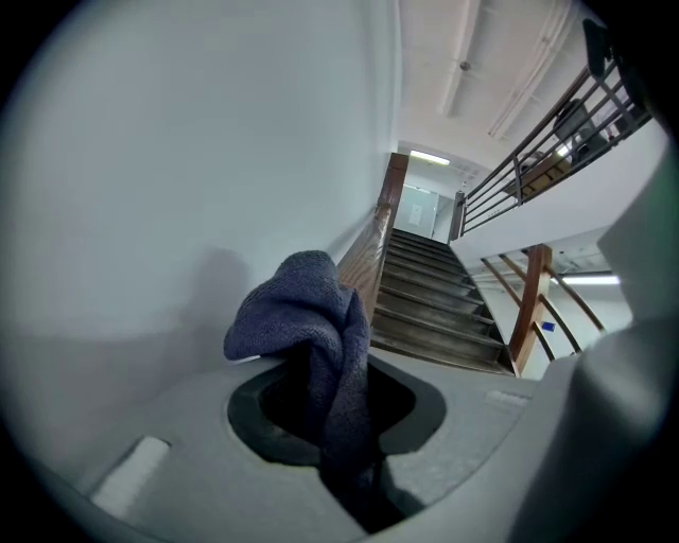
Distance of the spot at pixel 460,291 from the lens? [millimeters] Approx. 1581 mm.
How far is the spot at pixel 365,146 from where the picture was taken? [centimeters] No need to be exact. Approx. 38 cm.
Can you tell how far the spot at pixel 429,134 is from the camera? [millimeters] Approx. 3035 mm.
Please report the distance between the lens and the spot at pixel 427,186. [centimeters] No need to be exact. Approx. 483 cm.
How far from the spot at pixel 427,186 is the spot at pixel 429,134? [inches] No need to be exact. Approx. 80 in.
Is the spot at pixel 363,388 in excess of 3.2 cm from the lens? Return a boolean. True
